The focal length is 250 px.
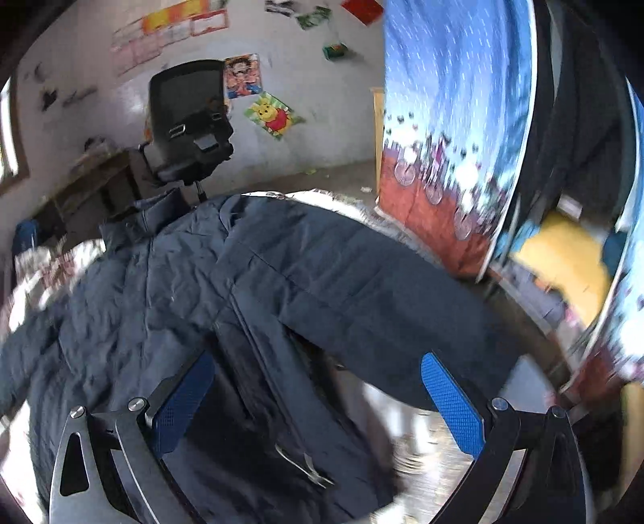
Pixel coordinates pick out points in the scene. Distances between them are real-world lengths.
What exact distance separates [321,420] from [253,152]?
202.1cm

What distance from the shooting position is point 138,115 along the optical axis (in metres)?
1.187

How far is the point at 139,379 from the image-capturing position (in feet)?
0.708

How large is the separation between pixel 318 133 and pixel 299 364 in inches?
80.67

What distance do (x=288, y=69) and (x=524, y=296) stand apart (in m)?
2.060

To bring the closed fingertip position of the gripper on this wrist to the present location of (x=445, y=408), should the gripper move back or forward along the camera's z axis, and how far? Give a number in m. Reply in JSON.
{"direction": "back", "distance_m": 0.050}

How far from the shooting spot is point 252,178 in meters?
1.901

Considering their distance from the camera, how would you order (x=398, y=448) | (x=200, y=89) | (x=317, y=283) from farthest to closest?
(x=200, y=89)
(x=317, y=283)
(x=398, y=448)

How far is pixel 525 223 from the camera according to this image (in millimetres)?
556

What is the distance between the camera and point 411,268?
24.9 centimetres

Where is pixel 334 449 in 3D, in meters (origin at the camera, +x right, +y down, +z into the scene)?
(0.013, 0.136, 0.166)

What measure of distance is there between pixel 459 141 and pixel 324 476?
0.824 meters

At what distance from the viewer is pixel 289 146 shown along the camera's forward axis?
5.948 ft

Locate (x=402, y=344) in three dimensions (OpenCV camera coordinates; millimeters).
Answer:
(77, 59, 212)

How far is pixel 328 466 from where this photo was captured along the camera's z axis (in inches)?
6.35

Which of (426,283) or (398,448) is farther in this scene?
(426,283)

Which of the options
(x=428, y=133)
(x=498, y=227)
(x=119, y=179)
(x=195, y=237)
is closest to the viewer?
(x=195, y=237)

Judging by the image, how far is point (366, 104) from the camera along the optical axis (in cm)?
171.8

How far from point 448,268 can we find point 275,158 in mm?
1637

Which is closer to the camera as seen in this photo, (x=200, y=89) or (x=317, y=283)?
(x=317, y=283)

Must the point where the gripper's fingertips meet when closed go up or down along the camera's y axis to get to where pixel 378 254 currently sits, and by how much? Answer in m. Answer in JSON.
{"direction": "up", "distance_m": 0.065}

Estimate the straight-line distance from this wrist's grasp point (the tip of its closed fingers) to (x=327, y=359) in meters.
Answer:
0.119

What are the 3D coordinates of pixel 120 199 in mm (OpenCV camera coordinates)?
(-1675, -683, 1513)

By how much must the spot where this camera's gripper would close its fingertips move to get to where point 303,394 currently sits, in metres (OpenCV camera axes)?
(-0.014, 0.063, 0.071)

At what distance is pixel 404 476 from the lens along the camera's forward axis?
155 millimetres

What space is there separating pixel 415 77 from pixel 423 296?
2.848 feet
